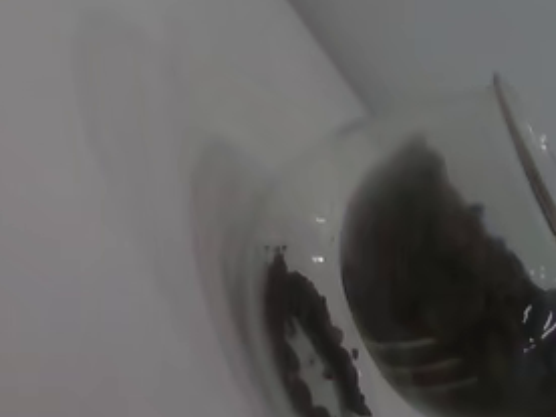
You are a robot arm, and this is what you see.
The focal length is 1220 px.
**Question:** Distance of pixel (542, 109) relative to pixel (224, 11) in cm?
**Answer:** 19.0 cm

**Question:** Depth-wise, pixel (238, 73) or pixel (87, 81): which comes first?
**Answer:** pixel (87, 81)

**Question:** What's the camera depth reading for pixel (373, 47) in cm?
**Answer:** 53.5 cm

